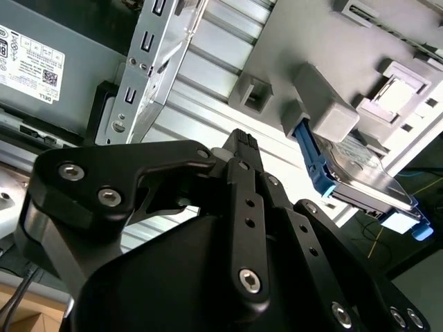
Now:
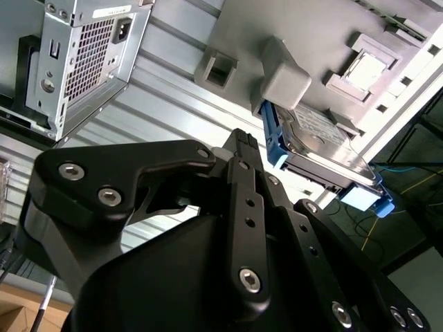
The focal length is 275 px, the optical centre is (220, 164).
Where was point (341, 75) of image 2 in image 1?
[371, 99]
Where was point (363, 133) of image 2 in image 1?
[388, 151]
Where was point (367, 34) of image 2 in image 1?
[397, 61]
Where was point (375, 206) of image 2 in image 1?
[413, 229]
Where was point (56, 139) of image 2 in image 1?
hidden
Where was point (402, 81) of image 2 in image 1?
[427, 102]
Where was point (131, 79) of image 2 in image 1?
[167, 102]
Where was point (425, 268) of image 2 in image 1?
[433, 270]
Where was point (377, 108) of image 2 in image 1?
[402, 127]
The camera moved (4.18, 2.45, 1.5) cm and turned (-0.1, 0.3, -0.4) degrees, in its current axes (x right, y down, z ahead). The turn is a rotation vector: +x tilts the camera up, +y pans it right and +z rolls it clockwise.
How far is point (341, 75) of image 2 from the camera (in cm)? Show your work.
In image 1: (371, 99)
Lens distortion: small
Corrected for the turn = (371, 99) rotated by (0.1, -0.3, 0.4) degrees = (370, 100)
Disparity in x = 370 − 341 = 29 px
Pixels from centre = 370 − 220 = 150 px
Depth = (focal length × move right − pixels from centre × move ahead) / disparity = (275 × 4.18 − 150 × 1.5) / 29 = (1149.5 − 225) / 29 = 924.5 / 29 = 31.9 cm
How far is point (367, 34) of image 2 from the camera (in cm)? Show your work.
In image 1: (397, 61)
Lens distortion: small
Corrected for the turn = (397, 61) rotated by (0.1, -0.3, 0.4) degrees = (396, 62)
Disparity in x = 396 − 367 = 29 px
Pixels from centre = 396 − 220 = 176 px
Depth = (focal length × move right − pixels from centre × move ahead) / disparity = (275 × 4.18 − 176 × 1.5) / 29 = (1149.5 − 264) / 29 = 885.5 / 29 = 30.5 cm
